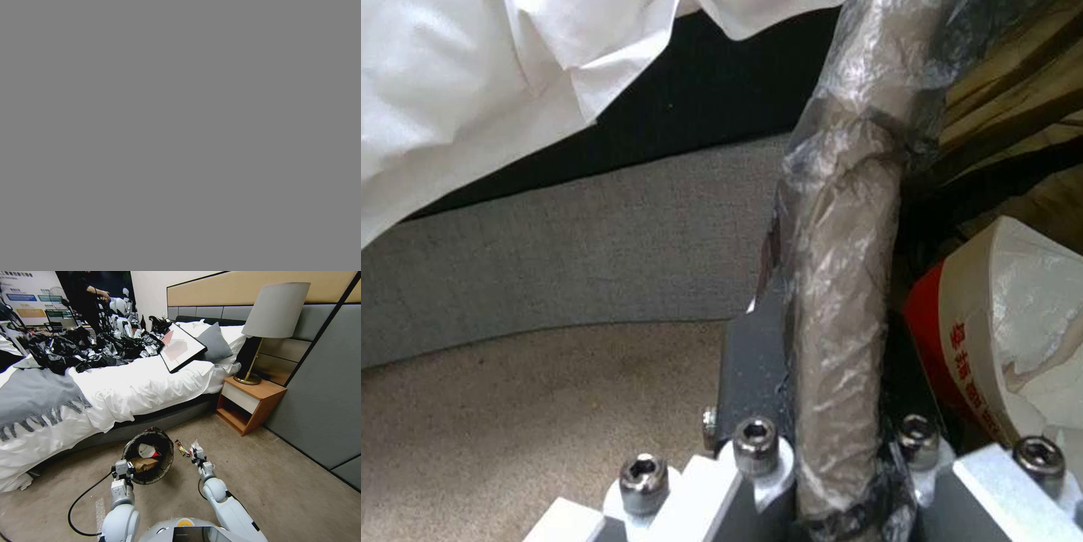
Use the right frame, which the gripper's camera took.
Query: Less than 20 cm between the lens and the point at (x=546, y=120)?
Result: no
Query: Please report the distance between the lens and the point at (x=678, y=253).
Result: 67.3 cm
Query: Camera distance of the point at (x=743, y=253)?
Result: 67.3 cm
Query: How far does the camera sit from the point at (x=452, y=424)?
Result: 66.2 cm
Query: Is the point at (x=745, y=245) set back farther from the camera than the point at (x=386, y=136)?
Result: yes
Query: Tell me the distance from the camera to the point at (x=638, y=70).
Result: 42.9 cm
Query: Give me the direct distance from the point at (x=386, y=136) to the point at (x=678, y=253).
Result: 30.1 cm
